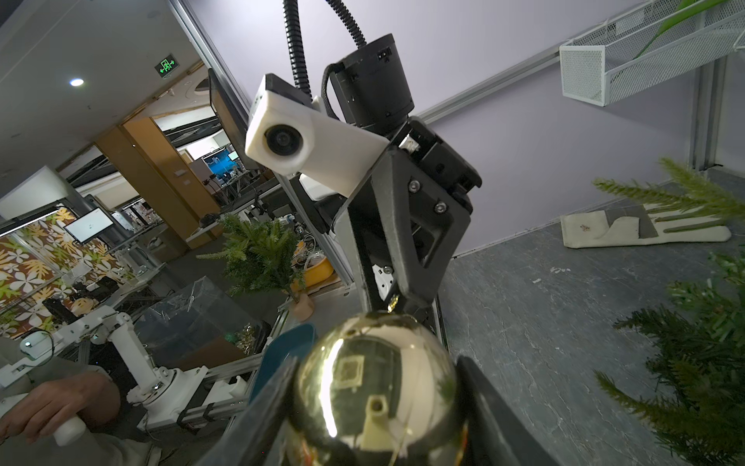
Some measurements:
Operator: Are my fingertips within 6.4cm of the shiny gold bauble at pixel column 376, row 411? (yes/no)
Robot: yes
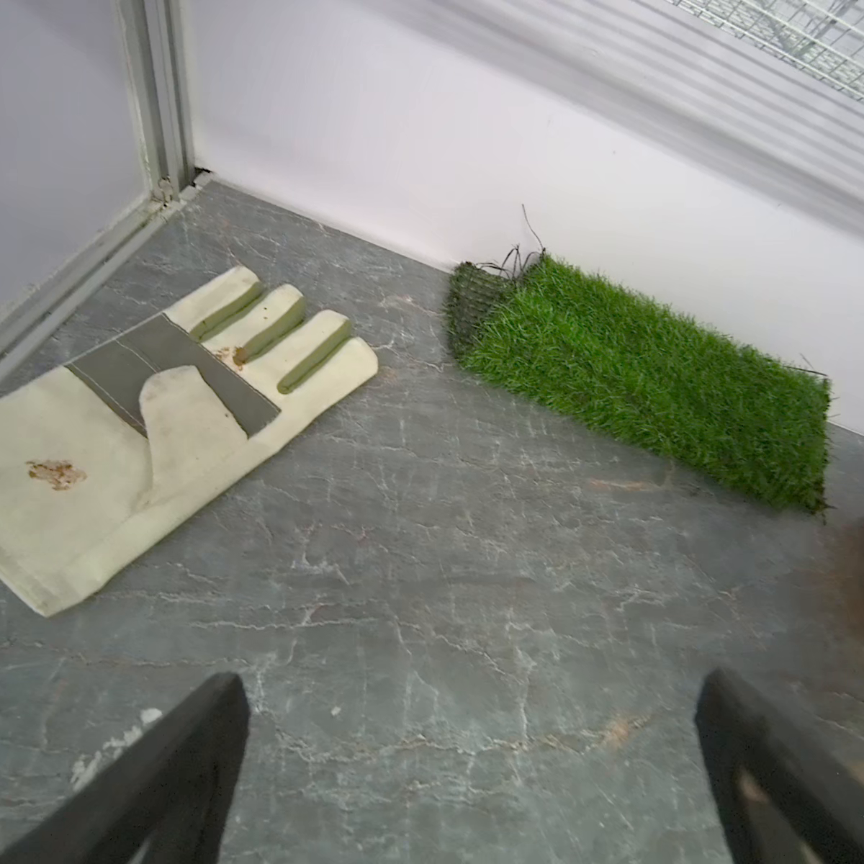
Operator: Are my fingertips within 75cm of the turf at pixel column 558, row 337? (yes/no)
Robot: yes
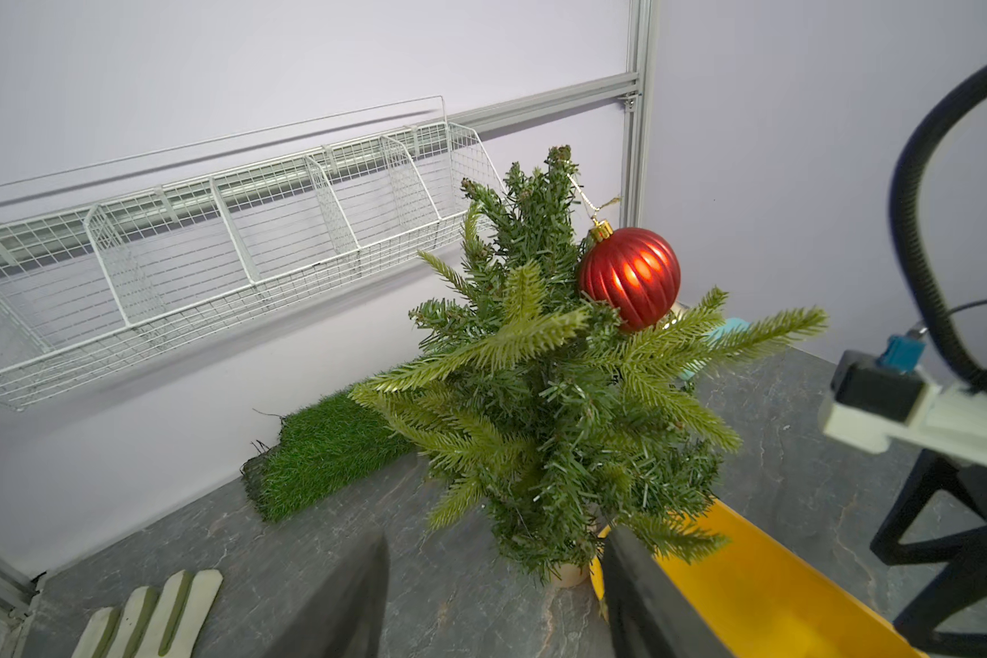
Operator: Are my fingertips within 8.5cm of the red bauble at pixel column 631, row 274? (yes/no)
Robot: no
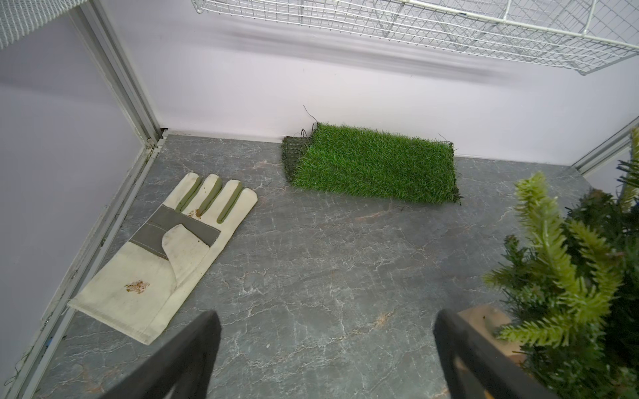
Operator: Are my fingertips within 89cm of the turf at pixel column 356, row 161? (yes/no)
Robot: yes
